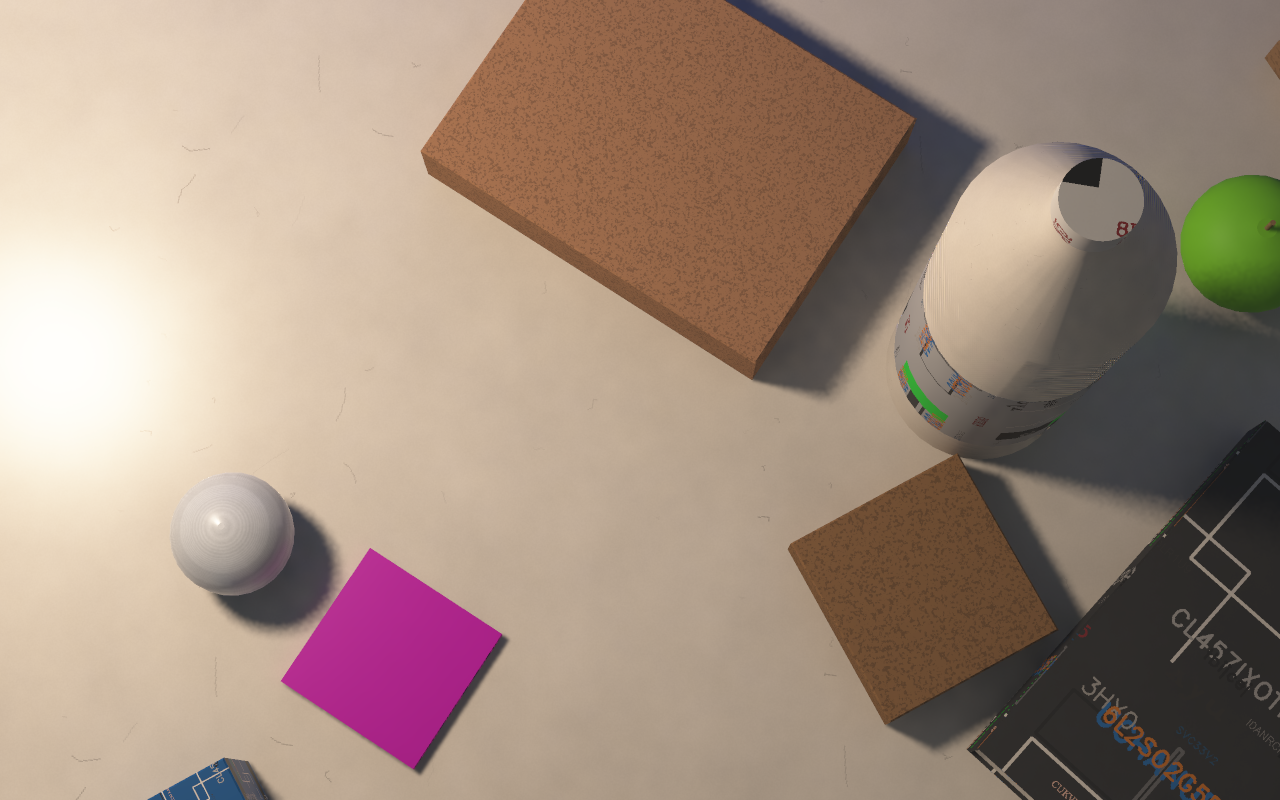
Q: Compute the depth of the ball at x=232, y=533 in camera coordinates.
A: Somewhere near 1057 millimetres.
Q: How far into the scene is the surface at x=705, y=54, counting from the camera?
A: Estimated at 1111 millimetres.
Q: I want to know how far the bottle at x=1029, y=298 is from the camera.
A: Depth: 867 millimetres.
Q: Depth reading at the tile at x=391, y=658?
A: I'd say 1098 millimetres.
